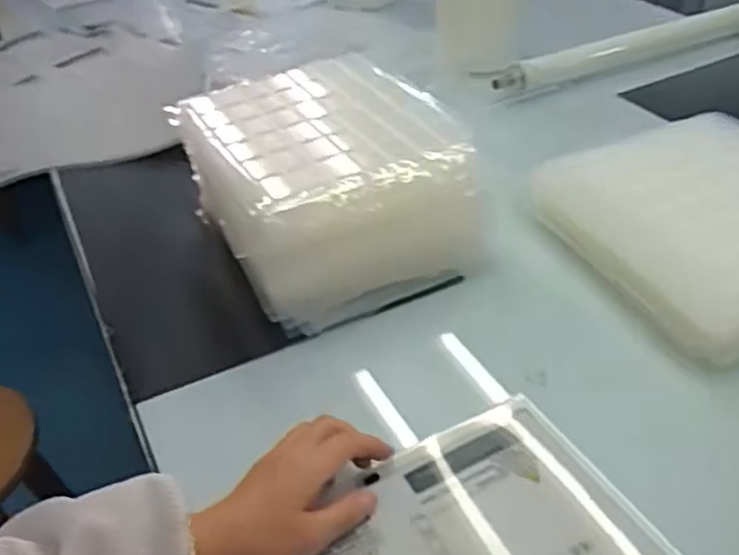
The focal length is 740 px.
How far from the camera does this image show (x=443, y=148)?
0.78 meters

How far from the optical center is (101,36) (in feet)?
5.05

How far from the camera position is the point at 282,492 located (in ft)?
1.58

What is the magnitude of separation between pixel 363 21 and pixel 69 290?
769 millimetres

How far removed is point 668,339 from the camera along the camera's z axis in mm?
661

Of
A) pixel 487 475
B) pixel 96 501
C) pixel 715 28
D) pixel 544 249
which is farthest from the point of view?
pixel 715 28

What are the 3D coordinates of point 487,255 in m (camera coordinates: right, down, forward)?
(0.124, -0.023, 0.774)

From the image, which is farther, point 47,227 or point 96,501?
point 47,227

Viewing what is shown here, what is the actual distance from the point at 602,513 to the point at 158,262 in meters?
0.61

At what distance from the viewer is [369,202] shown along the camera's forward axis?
0.69 m

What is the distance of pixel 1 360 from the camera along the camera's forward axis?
1.21 meters

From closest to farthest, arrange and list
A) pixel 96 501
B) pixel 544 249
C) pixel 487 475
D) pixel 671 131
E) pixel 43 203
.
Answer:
pixel 96 501 → pixel 487 475 → pixel 544 249 → pixel 671 131 → pixel 43 203

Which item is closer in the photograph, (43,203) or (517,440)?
(517,440)

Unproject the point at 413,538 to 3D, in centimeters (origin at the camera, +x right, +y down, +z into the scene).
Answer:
(3.0, 18.1, 51.0)

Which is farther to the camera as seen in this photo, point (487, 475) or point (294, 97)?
point (294, 97)

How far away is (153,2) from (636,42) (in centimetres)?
114.3

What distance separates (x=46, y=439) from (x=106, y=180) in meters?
0.48

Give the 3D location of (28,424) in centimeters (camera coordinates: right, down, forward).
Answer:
(-56.4, 24.2, 121.8)

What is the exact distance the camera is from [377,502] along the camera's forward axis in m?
0.53

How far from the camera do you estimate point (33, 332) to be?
3.902 ft

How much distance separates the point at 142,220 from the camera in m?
0.97

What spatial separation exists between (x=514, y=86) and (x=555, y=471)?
0.73m

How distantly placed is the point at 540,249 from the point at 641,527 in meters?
0.33
